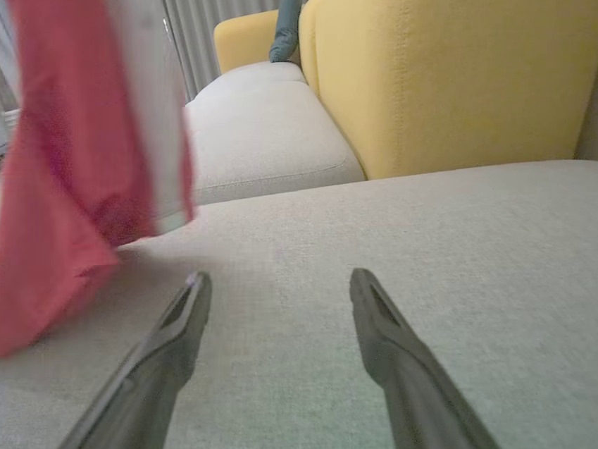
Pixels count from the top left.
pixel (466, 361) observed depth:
192 mm
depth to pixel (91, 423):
55 mm
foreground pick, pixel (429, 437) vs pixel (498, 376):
Pixel (429, 437)
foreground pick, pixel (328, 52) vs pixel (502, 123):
Pixel (502, 123)
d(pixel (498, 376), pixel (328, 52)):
1099 mm
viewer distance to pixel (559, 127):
539 mm
